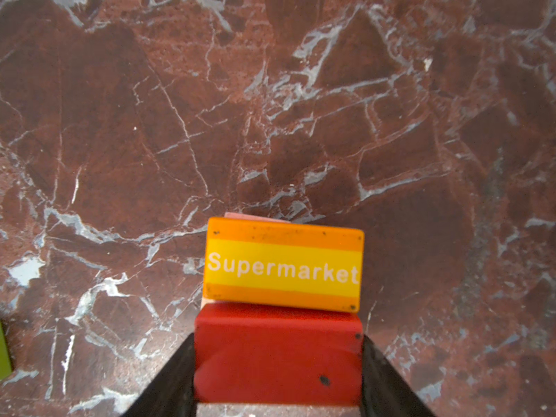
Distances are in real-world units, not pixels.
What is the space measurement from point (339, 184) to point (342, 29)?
81mm

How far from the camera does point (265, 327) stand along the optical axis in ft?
0.274

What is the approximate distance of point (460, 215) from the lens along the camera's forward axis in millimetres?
128

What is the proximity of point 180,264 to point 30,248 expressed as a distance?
3.54 inches

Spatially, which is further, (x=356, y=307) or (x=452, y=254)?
(x=452, y=254)

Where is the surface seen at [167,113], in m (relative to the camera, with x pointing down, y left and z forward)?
(-0.051, 0.063, 0.134)

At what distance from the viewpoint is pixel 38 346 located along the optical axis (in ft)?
0.438

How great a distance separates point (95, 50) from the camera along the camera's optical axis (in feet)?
0.446

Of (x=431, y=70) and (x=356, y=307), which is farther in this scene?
(x=431, y=70)

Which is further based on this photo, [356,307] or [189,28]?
[189,28]

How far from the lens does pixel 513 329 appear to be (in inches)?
4.95

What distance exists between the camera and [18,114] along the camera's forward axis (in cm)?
13.7

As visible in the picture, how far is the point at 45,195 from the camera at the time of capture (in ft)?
0.443

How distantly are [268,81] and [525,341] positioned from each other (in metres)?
0.190

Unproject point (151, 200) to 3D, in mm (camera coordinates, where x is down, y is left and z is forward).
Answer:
(-4, 72, 133)

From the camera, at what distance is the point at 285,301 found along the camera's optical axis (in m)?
0.086

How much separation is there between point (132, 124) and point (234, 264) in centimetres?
10.5

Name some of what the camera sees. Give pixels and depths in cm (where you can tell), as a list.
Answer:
- orange block (283, 263): 8.7 cm
- red block (278, 360): 8.3 cm
- pink slab (252, 217)
